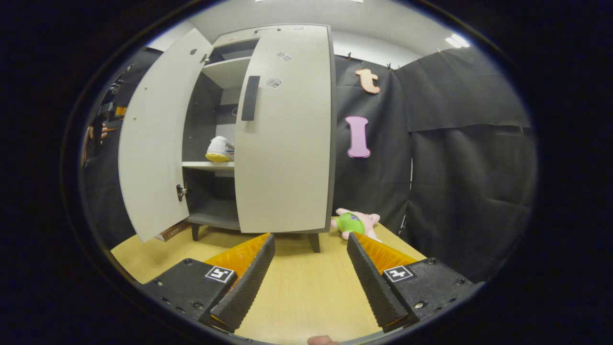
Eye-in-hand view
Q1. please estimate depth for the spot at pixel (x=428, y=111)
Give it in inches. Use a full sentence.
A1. The spot at pixel (x=428, y=111) has a depth from the camera of 26.7 in.

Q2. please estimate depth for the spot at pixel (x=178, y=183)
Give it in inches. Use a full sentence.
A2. The spot at pixel (x=178, y=183) has a depth from the camera of 14.3 in.

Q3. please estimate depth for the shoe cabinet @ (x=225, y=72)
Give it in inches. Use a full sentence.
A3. The shoe cabinet @ (x=225, y=72) has a depth from the camera of 16.8 in.

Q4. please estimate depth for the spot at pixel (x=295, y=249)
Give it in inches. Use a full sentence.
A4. The spot at pixel (x=295, y=249) has a depth from the camera of 18.5 in.

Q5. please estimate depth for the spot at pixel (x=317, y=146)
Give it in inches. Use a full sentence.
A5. The spot at pixel (x=317, y=146) has a depth from the camera of 15.7 in.

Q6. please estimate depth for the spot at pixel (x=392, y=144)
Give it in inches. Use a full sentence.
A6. The spot at pixel (x=392, y=144) has a depth from the camera of 36.3 in.

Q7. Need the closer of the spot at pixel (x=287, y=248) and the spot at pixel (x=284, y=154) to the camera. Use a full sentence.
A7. Between the spot at pixel (x=287, y=248) and the spot at pixel (x=284, y=154), the lens is nearest to the spot at pixel (x=284, y=154).

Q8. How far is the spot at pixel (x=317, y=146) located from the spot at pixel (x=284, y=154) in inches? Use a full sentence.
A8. Going straight from the spot at pixel (x=317, y=146) to the spot at pixel (x=284, y=154) covers 3.6 in.

